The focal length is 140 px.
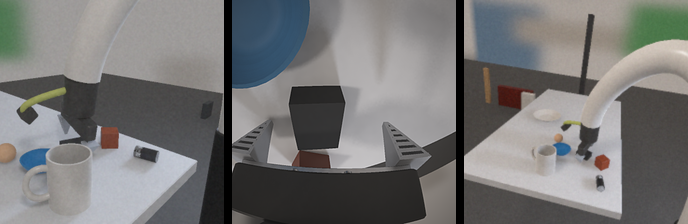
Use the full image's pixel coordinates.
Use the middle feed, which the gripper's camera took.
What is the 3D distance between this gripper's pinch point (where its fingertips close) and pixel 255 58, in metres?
0.078

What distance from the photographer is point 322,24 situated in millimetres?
77

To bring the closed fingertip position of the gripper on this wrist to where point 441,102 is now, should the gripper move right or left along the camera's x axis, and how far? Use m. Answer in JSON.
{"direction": "right", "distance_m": 0.139}

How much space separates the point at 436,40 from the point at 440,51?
14 millimetres

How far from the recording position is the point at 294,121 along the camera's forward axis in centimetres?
9.9

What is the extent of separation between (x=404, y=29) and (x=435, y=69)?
56mm

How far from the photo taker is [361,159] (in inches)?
8.12

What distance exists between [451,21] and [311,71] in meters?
0.130

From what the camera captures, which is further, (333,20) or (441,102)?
(441,102)

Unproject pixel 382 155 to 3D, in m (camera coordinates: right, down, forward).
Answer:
(0.060, 0.069, 0.212)

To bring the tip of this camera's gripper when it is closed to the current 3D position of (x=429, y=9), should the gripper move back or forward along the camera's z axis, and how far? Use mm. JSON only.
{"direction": "back", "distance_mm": 49}

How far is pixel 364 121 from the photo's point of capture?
0.479ft

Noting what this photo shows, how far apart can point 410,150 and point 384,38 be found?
82mm

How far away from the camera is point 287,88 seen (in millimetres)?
104

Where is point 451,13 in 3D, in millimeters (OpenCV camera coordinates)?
(93, -83, 77)

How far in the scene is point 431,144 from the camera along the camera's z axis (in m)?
2.119

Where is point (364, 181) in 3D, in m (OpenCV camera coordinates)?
(0.013, 0.041, 0.077)

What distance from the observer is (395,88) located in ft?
0.405

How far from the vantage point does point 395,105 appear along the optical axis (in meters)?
0.139

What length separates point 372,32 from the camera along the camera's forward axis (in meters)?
0.086

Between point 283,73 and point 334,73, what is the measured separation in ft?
0.125

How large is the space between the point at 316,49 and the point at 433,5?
0.097m

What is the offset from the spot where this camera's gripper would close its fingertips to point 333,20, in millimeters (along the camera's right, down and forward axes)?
(10, -67, -48)

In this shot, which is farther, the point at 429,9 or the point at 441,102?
the point at 441,102
